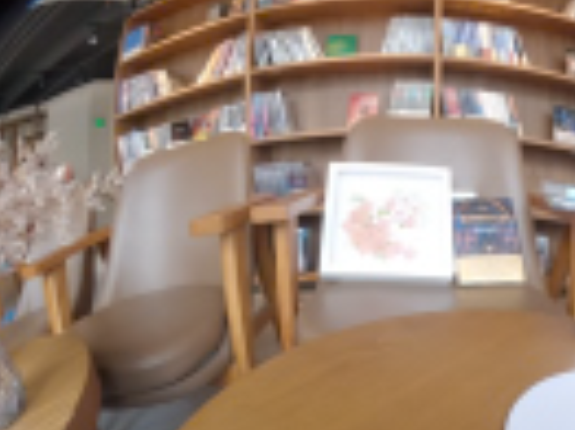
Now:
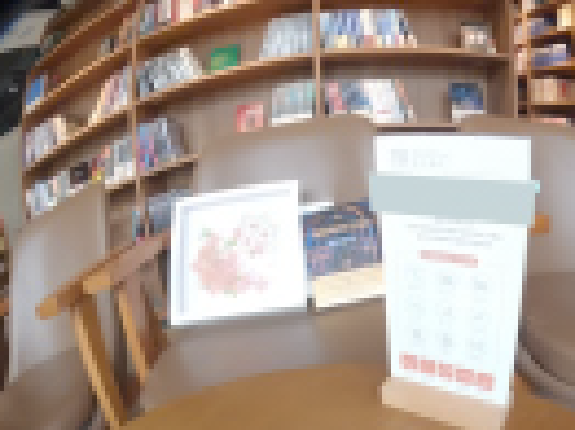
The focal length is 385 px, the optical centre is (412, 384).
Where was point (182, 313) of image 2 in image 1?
[331, 265]
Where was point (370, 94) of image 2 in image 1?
[484, 103]
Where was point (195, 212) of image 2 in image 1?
[348, 177]
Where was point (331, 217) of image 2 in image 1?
[476, 206]
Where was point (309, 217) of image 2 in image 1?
[458, 202]
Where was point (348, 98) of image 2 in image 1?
[462, 104]
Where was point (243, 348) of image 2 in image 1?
[401, 303]
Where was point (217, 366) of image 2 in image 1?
[378, 313]
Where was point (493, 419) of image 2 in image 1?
out of view
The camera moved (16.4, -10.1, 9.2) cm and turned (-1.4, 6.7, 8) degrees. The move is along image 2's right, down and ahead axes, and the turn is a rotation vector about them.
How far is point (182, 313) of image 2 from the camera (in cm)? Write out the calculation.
Same point in image 1: (331, 265)
Lens distortion: too large to triangulate
Estimated depth ≈ 67.9 cm
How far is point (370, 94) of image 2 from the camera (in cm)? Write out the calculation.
Same point in image 1: (484, 103)
Lens distortion: too large to triangulate
Estimated depth ≈ 129.9 cm
